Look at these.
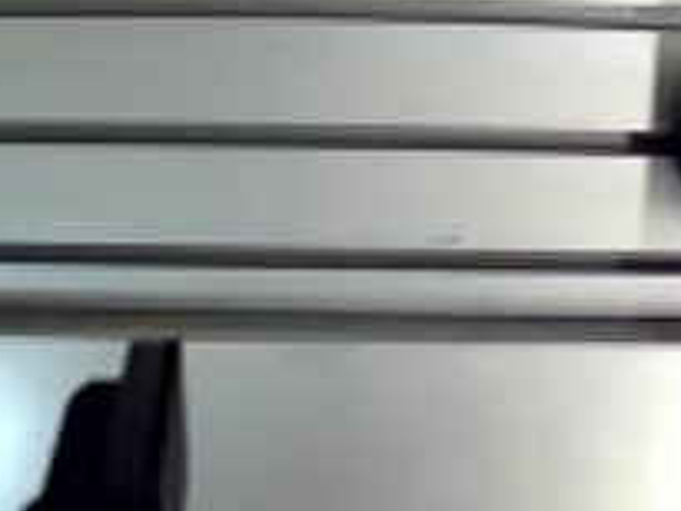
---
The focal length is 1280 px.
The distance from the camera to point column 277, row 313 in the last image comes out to 0.511 meters.
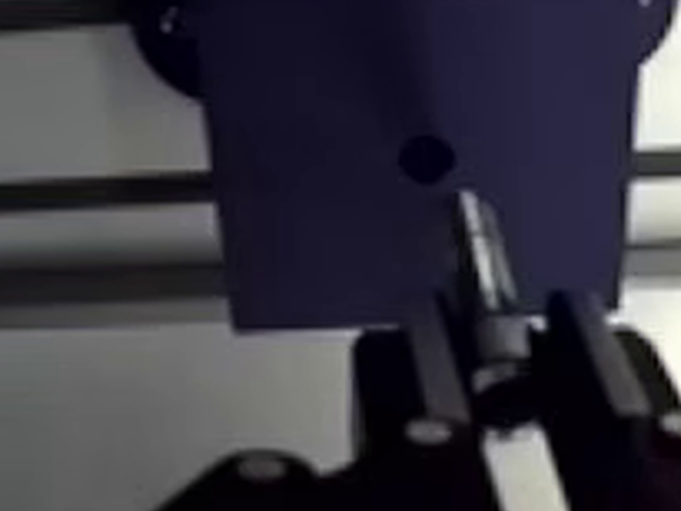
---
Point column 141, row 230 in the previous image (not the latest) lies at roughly 0.494 meters from the camera.
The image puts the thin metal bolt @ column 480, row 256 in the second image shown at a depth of 0.192 meters.
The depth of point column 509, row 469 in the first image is 0.533 meters.
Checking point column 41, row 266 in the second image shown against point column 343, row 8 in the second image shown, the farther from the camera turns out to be point column 41, row 266 in the second image shown.
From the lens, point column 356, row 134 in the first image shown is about 0.489 meters away.
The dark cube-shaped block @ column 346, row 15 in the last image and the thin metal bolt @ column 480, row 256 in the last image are 0.045 meters apart.
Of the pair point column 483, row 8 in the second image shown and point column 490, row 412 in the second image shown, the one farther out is point column 483, row 8 in the second image shown.
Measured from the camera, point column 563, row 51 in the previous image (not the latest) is 0.474 meters away.
